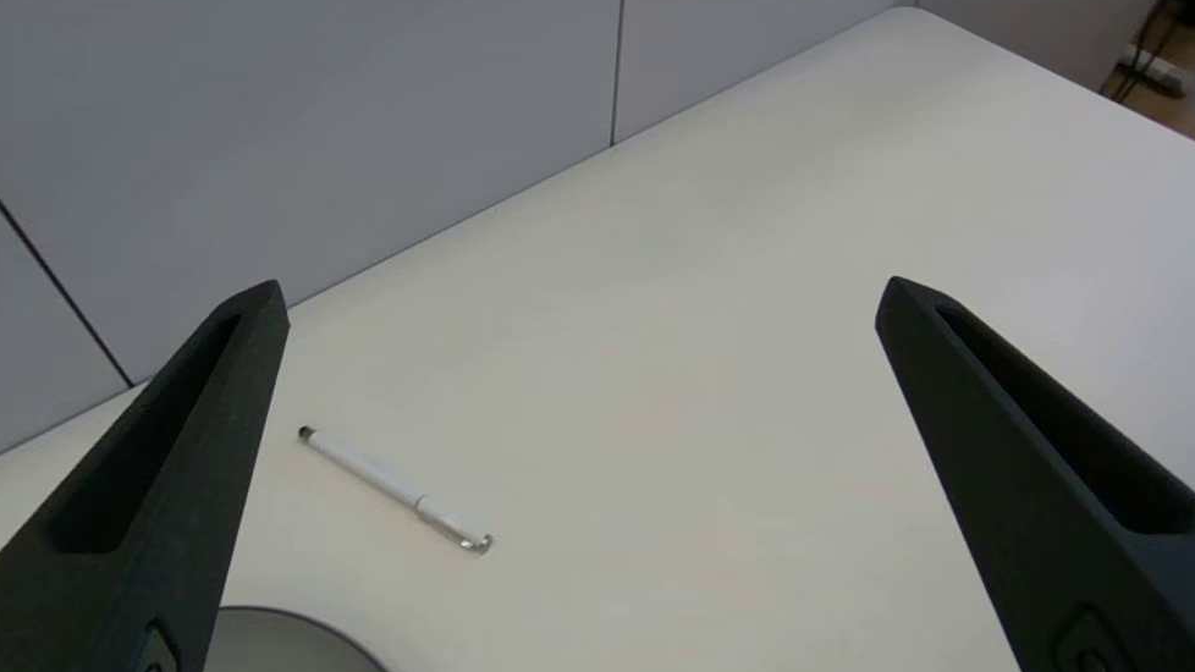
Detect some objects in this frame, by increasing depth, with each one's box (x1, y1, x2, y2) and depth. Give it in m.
white pen: [298, 425, 494, 555], 0.473 m
white power strip: [1118, 44, 1191, 98], 1.788 m

